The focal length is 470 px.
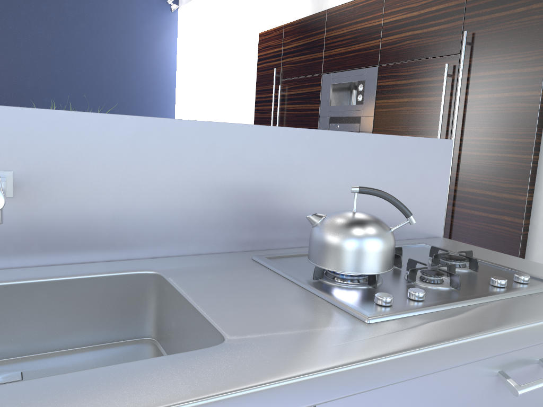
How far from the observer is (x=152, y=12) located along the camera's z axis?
7.33 m

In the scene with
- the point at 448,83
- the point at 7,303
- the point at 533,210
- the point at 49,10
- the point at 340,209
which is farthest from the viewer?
the point at 49,10

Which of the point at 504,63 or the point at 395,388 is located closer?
the point at 395,388

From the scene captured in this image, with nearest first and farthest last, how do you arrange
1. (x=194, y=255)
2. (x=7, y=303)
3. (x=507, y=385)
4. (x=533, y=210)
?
(x=507, y=385)
(x=7, y=303)
(x=194, y=255)
(x=533, y=210)

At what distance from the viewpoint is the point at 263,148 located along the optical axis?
1.44 meters

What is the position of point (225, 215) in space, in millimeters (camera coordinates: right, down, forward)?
(-138, 37, 1415)

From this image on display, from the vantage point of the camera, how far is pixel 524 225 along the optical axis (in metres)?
2.80

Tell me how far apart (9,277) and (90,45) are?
22.1 ft

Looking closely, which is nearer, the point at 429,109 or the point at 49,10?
the point at 429,109

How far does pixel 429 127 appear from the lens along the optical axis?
340cm

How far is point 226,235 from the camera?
143 centimetres

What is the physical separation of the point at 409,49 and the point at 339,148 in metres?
2.35

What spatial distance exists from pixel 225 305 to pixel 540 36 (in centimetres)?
263

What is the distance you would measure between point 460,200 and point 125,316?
2.59m

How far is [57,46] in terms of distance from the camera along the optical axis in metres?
6.76

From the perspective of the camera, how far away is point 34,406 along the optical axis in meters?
0.59

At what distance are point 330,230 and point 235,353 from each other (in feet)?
1.51

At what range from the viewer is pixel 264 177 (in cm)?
146

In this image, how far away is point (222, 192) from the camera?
1.40 m

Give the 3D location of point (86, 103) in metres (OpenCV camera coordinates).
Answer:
(-2.78, -1.50, 7.06)

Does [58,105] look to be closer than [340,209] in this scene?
No

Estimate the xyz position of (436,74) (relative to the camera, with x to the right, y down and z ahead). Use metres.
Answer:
(1.17, -0.92, 3.34)

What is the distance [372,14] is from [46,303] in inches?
142
